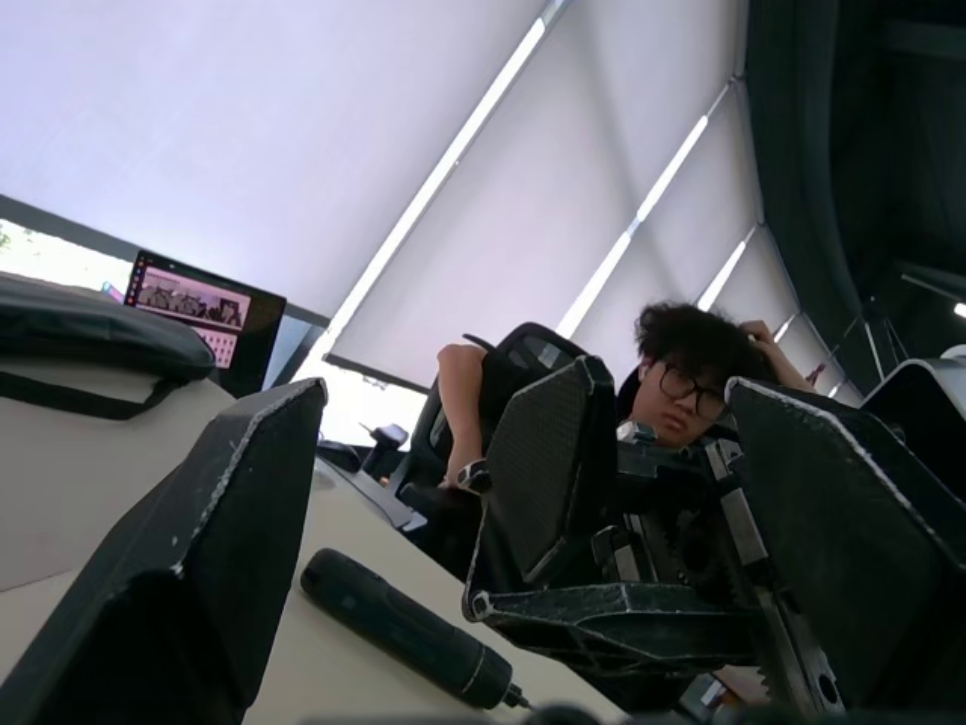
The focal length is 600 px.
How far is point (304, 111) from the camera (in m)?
1.104
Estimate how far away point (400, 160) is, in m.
1.402
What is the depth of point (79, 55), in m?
0.746
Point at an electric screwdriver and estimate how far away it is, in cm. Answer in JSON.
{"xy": [399, 627], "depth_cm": 44.6}
